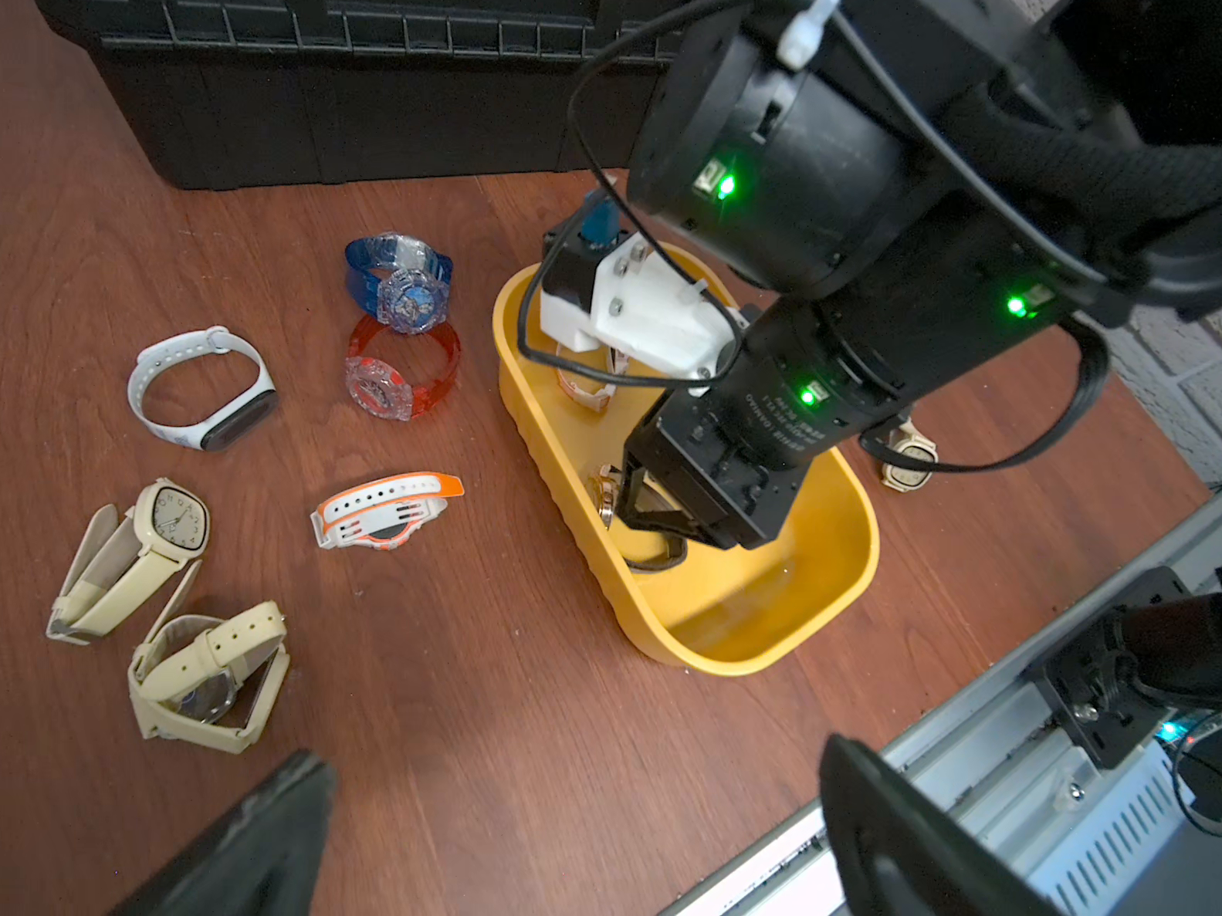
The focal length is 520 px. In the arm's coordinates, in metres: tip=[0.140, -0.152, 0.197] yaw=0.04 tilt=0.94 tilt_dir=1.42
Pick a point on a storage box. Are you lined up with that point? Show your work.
Storage box: pixel (550, 471)
Going straight down, the gripper lands at: (488, 733)
Offset right in the picture ≈ 0.022 m
Offset up in the picture ≈ 0.125 m
Picture right, in the arm's axes = (cos(yaw), sin(yaw)) = (cos(0.04), sin(0.04)) = (0.999, 0.040)
Picture up, in the arm's axes = (-sin(yaw), cos(yaw)) = (-0.040, 0.999)
Move = offset right · picture right + offset up · picture up = 0.022 · (0.999, 0.040) + 0.125 · (-0.040, 0.999) = (0.017, 0.126) m
New position = tip + move = (0.140, -0.152) + (0.017, 0.126) = (0.157, -0.026) m
Length of the move = √(0.017² + 0.126²) = 0.127 m
Lined up (within 0.02 m)? 0.127 ≥ 0.02, so no
